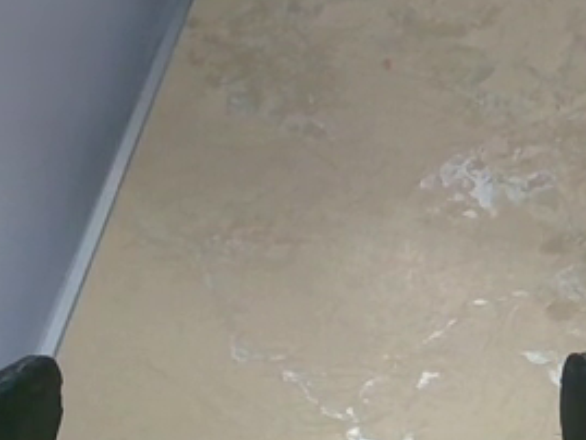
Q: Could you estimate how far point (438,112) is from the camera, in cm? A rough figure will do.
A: 51
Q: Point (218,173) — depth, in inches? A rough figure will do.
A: 21
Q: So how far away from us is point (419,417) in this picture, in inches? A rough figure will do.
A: 17
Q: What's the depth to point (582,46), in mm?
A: 506
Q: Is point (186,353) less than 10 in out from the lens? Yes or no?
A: no
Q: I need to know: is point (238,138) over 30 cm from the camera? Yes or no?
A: yes
